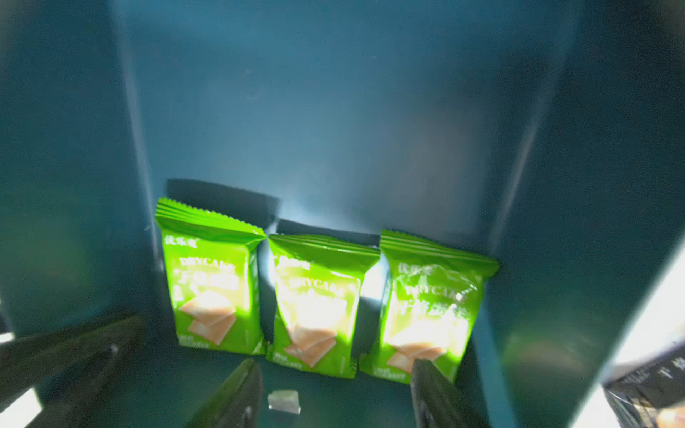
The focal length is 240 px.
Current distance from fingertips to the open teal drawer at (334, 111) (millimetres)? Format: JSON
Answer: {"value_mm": 95}
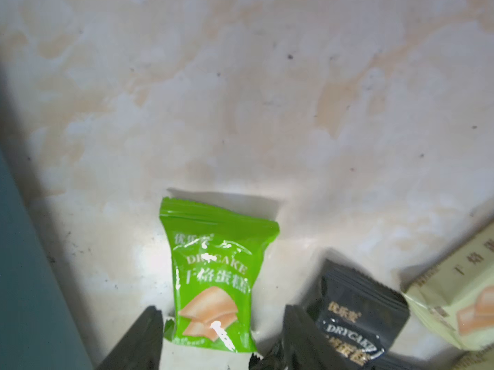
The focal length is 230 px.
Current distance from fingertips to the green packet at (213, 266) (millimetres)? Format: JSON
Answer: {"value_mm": 19}
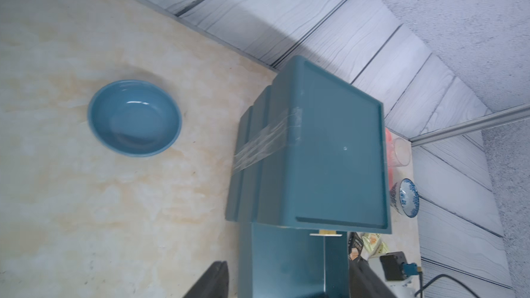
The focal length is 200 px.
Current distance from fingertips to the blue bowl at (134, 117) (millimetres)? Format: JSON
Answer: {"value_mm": 358}
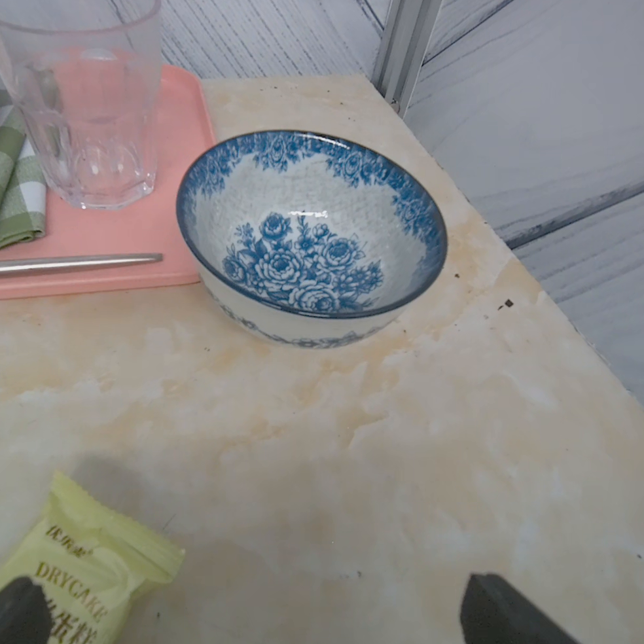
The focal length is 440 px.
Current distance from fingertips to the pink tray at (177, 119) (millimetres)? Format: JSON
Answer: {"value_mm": 296}
